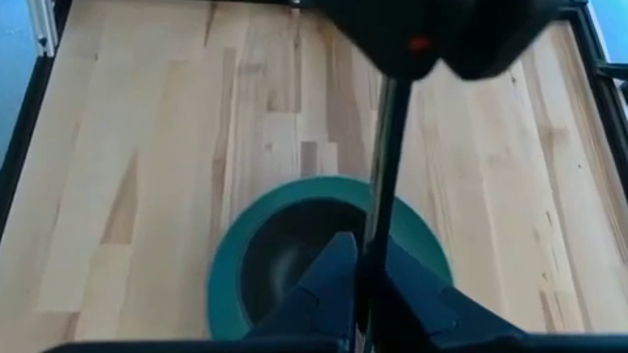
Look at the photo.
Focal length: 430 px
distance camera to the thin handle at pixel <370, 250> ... 8.9 centimeters
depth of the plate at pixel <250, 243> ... 39.0 centimeters
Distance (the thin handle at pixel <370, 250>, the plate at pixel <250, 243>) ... 31.2 centimeters
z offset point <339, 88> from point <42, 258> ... 11.3 centimeters
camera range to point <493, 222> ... 50.2 centimeters
